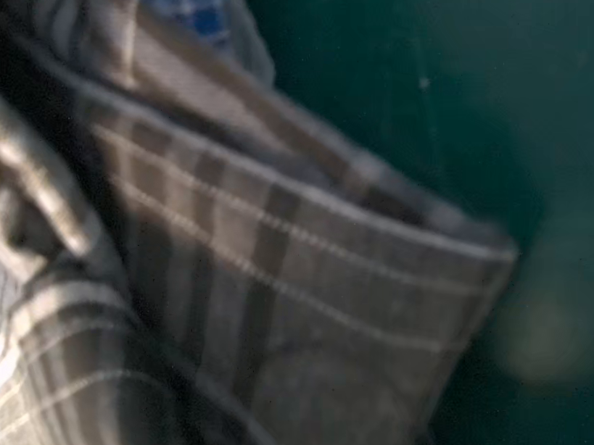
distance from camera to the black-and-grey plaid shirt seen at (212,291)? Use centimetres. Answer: About 7.7 centimetres.
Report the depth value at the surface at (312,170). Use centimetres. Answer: About 6.8 centimetres.
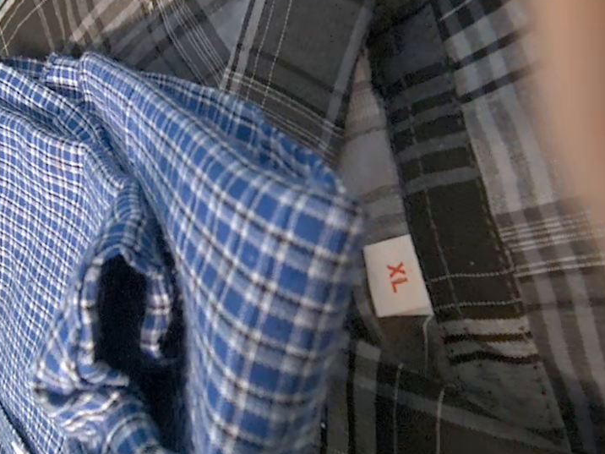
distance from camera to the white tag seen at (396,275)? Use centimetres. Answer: About 17.2 centimetres.
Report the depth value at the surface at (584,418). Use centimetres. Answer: About 15.4 centimetres.
